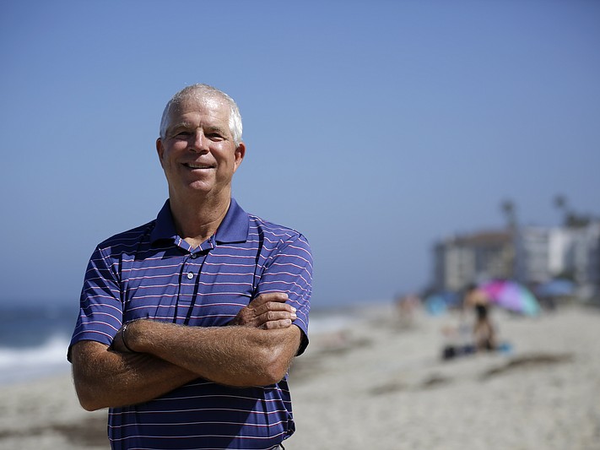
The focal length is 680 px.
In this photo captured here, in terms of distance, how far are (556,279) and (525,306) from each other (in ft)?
200

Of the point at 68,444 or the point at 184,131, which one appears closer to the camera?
the point at 184,131

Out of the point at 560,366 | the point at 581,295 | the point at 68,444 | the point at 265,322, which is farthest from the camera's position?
the point at 581,295

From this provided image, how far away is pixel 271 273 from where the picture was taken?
2.29 m

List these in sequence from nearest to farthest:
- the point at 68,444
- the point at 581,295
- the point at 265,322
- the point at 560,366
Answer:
the point at 265,322 < the point at 68,444 < the point at 560,366 < the point at 581,295

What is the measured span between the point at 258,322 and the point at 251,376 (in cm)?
17

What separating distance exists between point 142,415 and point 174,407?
113mm

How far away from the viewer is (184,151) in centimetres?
233

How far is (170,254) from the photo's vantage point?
2349 mm

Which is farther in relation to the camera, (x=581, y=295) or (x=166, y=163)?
(x=581, y=295)

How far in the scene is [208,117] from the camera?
234cm

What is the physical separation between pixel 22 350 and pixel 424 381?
26.7m

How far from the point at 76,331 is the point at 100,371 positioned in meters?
0.19

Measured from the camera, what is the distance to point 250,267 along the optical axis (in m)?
2.30

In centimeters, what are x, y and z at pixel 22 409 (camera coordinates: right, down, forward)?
(-558, 370, 1383)

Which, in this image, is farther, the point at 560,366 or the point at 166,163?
the point at 560,366

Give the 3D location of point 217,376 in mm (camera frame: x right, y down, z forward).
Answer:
(-253, 462, 2096)

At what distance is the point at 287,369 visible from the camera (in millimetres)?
2237

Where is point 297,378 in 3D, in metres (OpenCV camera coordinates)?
(-0.07, 4.03, 17.96)

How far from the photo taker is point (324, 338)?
3327 cm

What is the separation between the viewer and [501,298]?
18.7 m

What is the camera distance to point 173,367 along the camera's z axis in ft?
7.03

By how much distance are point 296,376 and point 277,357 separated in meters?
16.9
